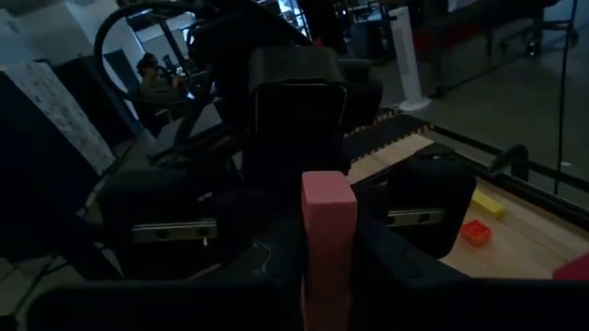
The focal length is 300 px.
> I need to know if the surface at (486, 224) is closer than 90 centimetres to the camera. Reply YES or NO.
YES
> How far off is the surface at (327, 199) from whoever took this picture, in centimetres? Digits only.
8.0
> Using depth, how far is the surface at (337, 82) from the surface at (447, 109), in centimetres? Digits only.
289.9
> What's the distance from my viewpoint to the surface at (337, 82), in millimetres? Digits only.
139
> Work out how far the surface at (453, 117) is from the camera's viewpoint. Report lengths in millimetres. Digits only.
2517
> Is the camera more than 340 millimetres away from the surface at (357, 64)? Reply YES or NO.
NO
